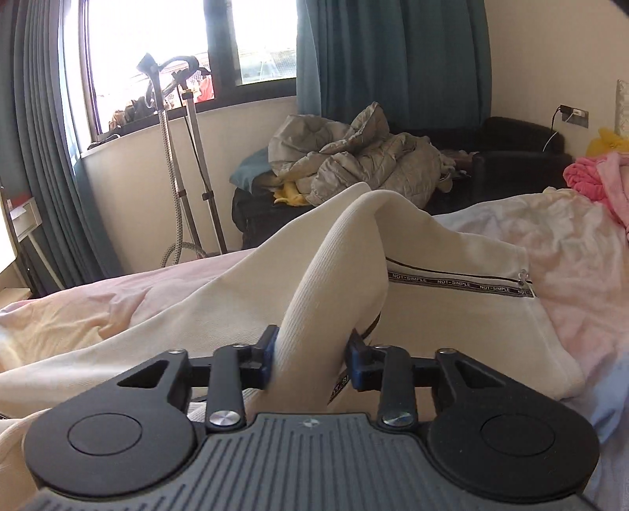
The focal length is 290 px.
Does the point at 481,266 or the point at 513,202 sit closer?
the point at 481,266

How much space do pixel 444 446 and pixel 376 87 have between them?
1603 millimetres

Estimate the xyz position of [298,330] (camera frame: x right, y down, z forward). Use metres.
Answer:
(-0.006, 0.028, 0.120)

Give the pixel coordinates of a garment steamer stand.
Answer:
(177, 157)

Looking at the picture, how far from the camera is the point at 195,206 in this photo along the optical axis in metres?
1.32

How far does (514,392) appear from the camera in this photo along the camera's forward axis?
2.39 inches

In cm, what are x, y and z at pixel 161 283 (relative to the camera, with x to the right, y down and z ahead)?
(-18.4, 2.5, 32.8)

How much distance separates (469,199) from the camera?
3.340 ft

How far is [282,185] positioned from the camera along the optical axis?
1126 mm

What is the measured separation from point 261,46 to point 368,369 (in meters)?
1.67

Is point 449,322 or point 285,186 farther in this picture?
point 285,186

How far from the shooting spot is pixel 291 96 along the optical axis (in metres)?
1.32

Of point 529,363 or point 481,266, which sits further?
point 481,266

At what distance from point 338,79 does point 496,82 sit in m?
1.08

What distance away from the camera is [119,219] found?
1359mm

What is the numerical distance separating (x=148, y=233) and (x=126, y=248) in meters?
0.18

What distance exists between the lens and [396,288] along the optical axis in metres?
0.31

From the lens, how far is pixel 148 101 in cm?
101.4
